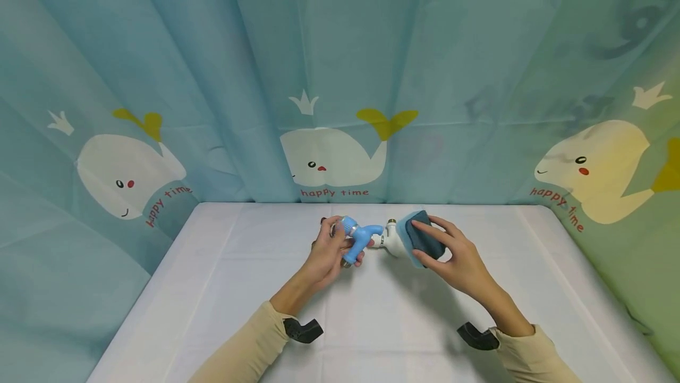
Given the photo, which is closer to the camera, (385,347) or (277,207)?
(385,347)

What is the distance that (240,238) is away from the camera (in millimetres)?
635

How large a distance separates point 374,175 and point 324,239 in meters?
0.239

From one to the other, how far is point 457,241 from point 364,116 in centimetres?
29.5

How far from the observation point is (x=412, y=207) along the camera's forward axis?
2.276 ft

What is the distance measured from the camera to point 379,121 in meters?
0.487

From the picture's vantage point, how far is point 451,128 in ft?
1.643

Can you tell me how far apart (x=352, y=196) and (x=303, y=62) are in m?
0.391

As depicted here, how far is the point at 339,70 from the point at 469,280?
40.8 centimetres

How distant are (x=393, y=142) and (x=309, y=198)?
295mm

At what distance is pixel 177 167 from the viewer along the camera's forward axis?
62.5 cm

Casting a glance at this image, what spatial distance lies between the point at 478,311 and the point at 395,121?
43.0 cm

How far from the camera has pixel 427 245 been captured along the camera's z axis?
461 mm

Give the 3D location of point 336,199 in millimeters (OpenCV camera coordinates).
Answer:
(-11, 28, 698)

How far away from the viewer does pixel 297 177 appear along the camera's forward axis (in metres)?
0.617

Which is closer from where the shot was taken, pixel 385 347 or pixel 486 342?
pixel 486 342

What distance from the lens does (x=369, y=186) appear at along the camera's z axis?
0.653m

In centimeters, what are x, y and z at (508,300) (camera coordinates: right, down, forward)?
(24.4, 17.8, 36.5)

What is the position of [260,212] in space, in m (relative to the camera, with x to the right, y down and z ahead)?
(-0.224, 0.067, 0.700)

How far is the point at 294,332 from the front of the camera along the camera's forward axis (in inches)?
14.86

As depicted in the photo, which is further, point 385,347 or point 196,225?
point 196,225

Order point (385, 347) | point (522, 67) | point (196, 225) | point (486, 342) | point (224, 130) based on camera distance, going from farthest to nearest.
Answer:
point (196, 225)
point (224, 130)
point (385, 347)
point (522, 67)
point (486, 342)

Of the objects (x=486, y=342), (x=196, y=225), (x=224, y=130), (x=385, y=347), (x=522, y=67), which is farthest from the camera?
(x=196, y=225)
